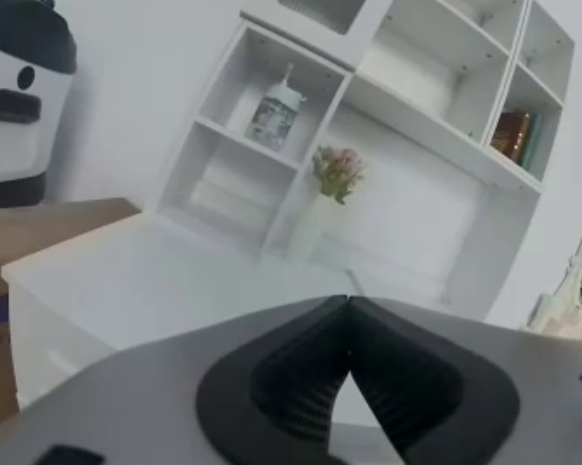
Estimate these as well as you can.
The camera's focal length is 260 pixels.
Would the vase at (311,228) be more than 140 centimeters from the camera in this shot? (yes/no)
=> No
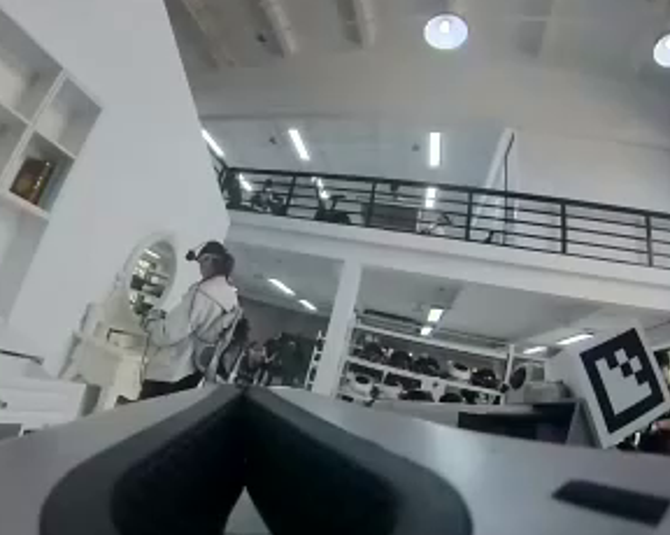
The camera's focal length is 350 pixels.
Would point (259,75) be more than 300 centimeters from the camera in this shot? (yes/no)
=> Yes
